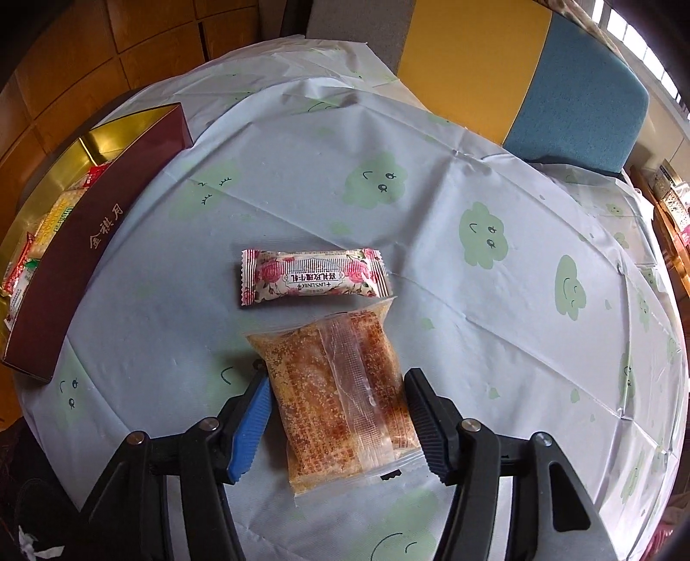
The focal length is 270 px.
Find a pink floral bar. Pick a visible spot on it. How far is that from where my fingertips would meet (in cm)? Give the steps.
Where the fingertips would meet: pixel (341, 374), depth ≈ 12.9 cm
Pink floral bar: pixel (271, 275), depth ≈ 13.9 cm
Ahead = object depth - fingertip depth = 13.9 - 12.9 = 1.0 cm
Right of the fingertips ≈ -3.7 cm
Down from the fingertips ≈ -5.0 cm
Distance = sqrt(ahead^2 + right^2 + down^2) = sqrt(1.0^2 + (-3.7)^2 + (-5.0)^2) = 6.3 cm
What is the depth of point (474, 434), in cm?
6.8
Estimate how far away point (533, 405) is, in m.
0.127
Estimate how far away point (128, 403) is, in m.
0.112
